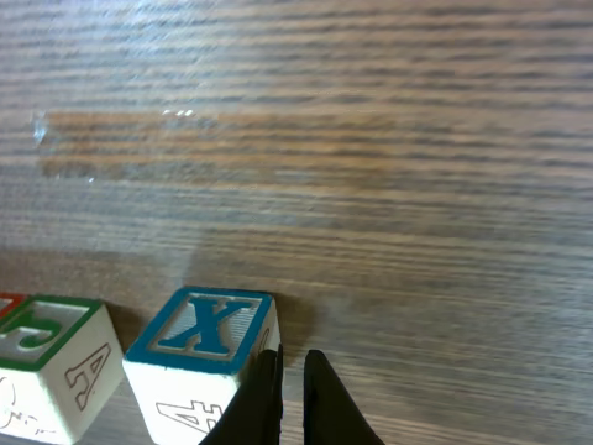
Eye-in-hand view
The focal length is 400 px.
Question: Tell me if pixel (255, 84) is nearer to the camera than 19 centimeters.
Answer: yes

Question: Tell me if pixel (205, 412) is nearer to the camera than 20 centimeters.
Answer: yes

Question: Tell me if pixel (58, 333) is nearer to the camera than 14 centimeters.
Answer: yes

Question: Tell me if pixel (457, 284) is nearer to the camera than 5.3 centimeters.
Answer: no

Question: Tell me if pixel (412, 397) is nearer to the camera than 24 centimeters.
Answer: yes

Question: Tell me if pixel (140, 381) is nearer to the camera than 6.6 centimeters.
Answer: no

